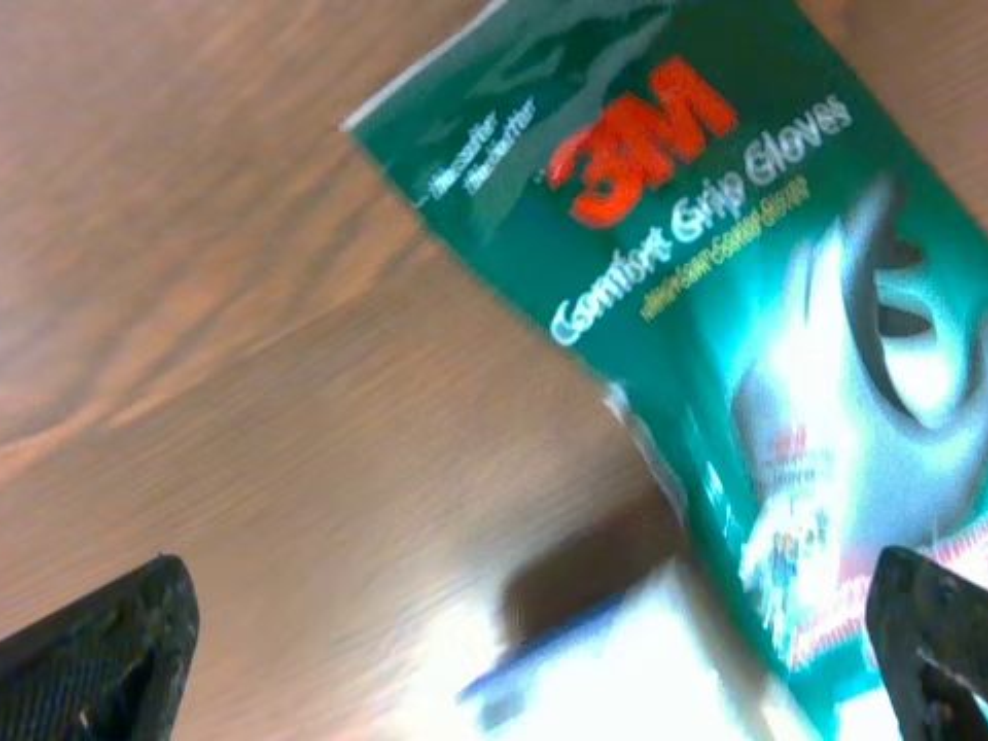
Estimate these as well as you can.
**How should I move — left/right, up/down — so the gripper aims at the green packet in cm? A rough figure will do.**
right 4 centimetres, up 5 centimetres

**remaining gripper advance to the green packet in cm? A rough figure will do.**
14 centimetres

